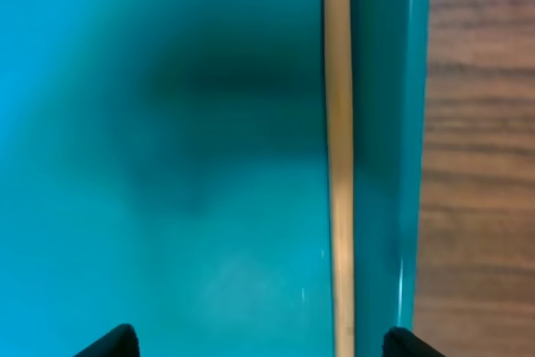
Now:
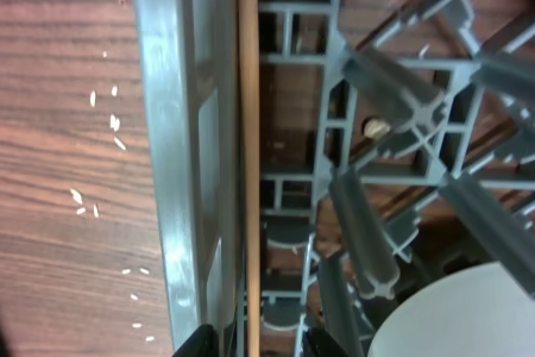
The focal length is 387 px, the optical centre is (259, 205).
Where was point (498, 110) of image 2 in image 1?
out of view
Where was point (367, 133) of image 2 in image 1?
out of view
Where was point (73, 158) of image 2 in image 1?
out of view
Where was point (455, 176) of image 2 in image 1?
out of view
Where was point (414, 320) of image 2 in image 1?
out of view
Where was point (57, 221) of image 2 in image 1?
out of view
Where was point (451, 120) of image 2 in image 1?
out of view
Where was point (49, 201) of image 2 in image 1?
out of view
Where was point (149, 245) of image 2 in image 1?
out of view
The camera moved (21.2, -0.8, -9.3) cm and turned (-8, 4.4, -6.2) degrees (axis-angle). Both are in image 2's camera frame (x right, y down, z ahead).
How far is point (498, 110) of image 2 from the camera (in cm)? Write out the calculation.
Same point in image 1: out of view, so can't triangulate
Depth ~ 17.1 cm
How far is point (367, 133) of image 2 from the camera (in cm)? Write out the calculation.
Same point in image 1: out of view, so can't triangulate
Depth ~ 17.9 cm
